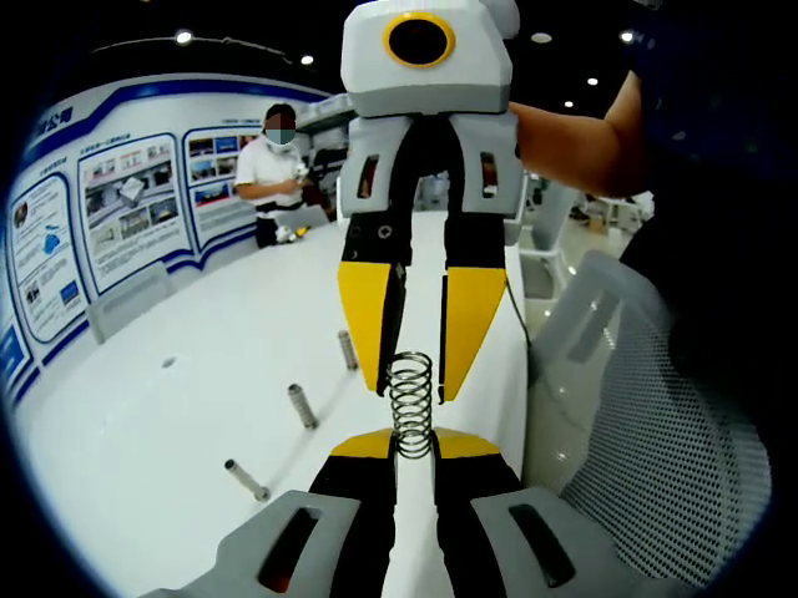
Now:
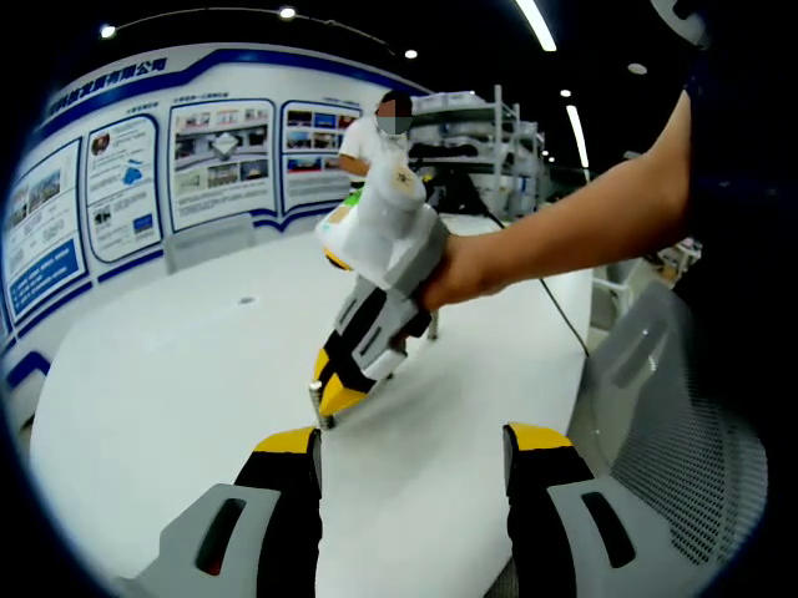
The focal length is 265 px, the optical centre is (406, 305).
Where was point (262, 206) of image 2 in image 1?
[178, 247]
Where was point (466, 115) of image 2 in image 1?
hidden
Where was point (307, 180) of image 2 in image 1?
[216, 210]
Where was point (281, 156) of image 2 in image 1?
[188, 190]
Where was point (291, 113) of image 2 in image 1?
[192, 144]
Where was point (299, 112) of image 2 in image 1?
[200, 141]
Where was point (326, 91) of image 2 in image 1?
[225, 113]
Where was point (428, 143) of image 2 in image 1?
[332, 148]
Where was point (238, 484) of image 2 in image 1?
on the gripper
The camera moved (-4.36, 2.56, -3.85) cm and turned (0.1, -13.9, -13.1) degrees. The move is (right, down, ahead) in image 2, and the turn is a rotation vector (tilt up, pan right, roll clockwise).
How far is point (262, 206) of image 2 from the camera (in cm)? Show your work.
In image 1: (178, 247)
Lens distortion: too large to triangulate
Depth by eye: about 196.3 cm
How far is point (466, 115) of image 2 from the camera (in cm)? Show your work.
In image 1: hidden, so can't triangulate
Depth by eye: about 216.5 cm
